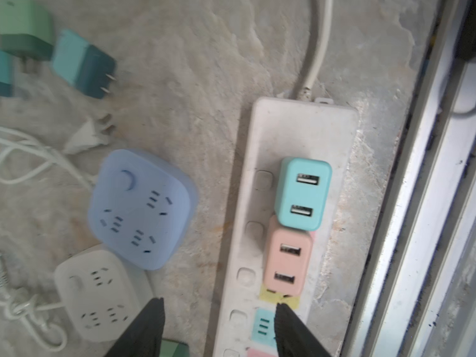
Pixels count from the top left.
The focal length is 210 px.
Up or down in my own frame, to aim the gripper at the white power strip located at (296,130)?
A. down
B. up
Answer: B
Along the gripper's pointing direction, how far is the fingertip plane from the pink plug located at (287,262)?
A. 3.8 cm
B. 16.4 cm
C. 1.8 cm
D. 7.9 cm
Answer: A
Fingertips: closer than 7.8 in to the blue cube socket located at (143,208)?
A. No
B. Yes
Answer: B
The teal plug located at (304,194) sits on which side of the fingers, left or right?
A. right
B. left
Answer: A
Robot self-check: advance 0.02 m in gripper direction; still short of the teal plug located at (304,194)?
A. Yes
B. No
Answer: A
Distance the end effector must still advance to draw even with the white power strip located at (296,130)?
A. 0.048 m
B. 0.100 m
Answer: B
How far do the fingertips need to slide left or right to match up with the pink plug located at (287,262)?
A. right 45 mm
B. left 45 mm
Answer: A
